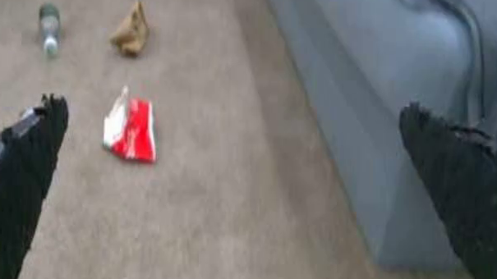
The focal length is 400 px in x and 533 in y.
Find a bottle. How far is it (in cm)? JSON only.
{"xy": [49, 13], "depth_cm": 111.6}
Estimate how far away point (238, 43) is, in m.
1.152
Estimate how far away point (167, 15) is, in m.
1.278
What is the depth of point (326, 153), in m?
0.799
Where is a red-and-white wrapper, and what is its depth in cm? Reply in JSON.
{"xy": [129, 126], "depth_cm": 81.9}
